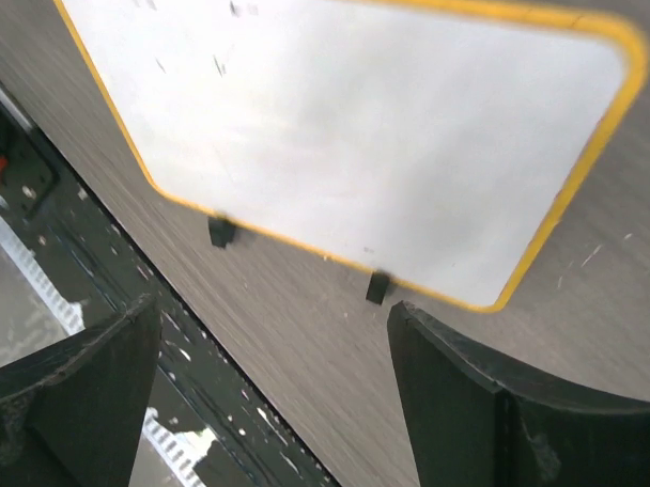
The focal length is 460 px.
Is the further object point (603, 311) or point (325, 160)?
point (603, 311)

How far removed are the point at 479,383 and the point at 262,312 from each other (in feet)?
1.100

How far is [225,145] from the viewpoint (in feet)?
0.998

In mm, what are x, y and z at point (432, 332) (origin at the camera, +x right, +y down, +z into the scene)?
(25, 21, 111)

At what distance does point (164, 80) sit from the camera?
277mm

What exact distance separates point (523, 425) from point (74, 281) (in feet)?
1.596

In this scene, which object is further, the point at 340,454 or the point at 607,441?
the point at 340,454

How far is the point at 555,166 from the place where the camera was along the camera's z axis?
8.41 inches

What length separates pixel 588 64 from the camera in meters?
0.174

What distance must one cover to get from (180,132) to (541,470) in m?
0.301

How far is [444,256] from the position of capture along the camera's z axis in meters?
0.299

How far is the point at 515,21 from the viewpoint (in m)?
0.172

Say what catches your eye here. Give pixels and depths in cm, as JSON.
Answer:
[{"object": "whiteboard", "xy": [370, 127], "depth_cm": 23.9}]

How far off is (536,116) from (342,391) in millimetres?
269

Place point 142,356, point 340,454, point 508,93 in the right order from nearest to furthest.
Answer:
point 142,356 < point 508,93 < point 340,454

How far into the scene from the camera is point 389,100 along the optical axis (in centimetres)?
22.1

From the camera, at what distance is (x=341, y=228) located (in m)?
0.324

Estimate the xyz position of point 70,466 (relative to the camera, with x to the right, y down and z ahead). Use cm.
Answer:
(-4.7, 4.1, 8.0)
